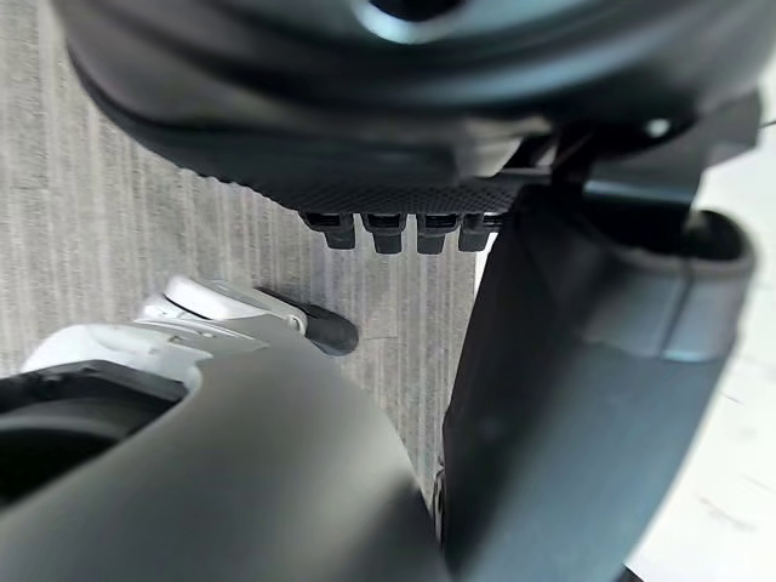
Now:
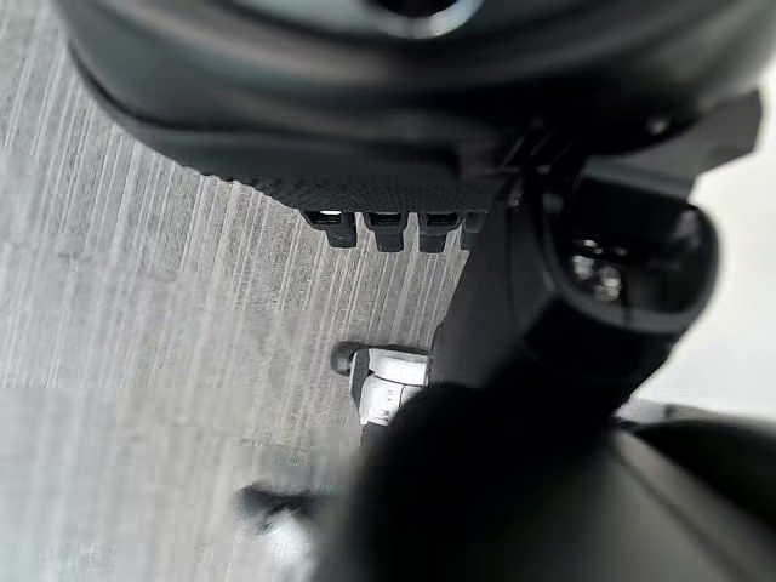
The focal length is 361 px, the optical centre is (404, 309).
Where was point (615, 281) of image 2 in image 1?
moved
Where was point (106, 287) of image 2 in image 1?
out of view
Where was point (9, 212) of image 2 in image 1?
out of view
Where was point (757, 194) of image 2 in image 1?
out of view
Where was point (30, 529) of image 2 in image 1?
out of view
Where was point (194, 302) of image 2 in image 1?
[78, 206]
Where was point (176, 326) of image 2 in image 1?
[66, 241]
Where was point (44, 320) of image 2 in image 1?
out of view
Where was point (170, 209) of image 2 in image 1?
[12, 98]
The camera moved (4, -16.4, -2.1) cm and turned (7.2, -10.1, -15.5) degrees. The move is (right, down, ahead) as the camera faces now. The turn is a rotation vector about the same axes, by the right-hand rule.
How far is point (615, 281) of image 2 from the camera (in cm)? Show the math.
Same point in image 1: it moved, so can't triangulate
Depth ≈ 5.4 cm
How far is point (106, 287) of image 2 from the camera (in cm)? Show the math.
Same point in image 1: out of view, so can't triangulate
Depth ≈ 59.1 cm
